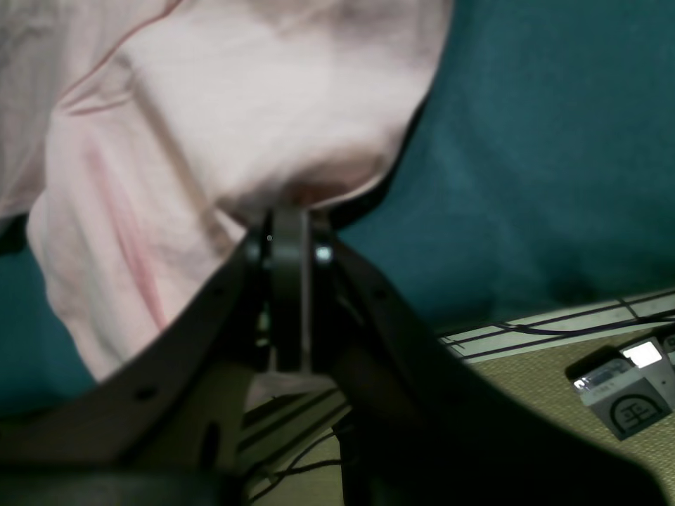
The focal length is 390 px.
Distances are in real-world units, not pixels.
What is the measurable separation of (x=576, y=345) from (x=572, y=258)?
706 mm

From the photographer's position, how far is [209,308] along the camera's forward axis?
2.92 inches

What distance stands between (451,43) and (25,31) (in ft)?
0.731

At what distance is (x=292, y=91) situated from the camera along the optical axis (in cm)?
11.7

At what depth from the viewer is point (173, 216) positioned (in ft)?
0.433

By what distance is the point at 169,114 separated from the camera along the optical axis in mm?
129

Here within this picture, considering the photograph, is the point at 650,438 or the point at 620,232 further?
the point at 650,438

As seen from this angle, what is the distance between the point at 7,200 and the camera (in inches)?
6.88

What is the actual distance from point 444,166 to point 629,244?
4.5 centimetres

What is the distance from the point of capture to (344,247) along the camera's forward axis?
0.096m

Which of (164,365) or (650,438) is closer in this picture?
(164,365)

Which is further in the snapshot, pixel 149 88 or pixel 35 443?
pixel 149 88

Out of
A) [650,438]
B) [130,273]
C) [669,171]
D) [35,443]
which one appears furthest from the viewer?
[650,438]

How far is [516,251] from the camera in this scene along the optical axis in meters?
0.103

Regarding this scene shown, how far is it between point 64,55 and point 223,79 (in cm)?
10.0

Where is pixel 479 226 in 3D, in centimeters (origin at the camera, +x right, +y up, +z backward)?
(3.7, 0.7, -10.5)

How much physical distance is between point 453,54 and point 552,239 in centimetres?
5.5

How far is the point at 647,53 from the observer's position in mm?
91

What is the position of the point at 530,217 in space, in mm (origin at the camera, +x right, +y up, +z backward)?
(47, 9, -100)

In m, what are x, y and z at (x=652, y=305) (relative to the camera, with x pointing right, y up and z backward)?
(0.485, -0.082, -0.644)

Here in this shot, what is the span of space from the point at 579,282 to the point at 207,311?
89 millimetres

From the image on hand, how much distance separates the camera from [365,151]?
111 mm

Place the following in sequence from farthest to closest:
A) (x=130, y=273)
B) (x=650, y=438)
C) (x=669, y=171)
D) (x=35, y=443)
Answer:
1. (x=650, y=438)
2. (x=130, y=273)
3. (x=669, y=171)
4. (x=35, y=443)
